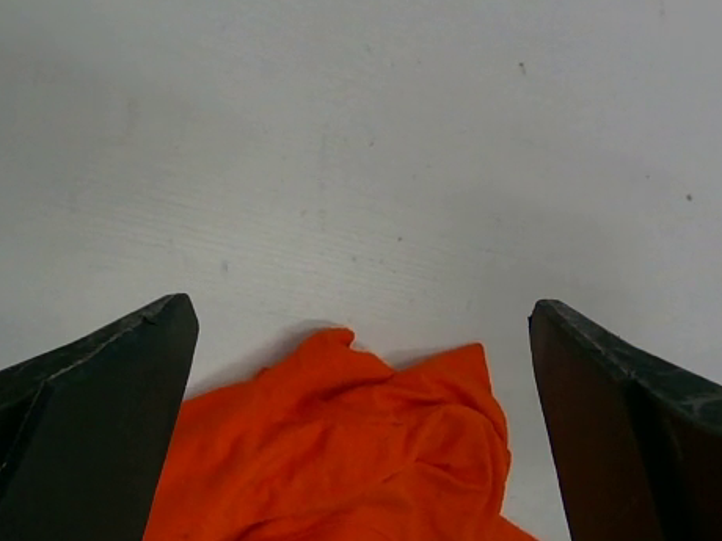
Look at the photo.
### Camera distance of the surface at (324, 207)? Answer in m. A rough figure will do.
0.37

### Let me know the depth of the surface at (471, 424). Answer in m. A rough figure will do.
0.38

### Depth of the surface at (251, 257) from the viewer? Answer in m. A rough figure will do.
0.35

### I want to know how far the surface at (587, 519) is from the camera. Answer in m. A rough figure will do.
0.11

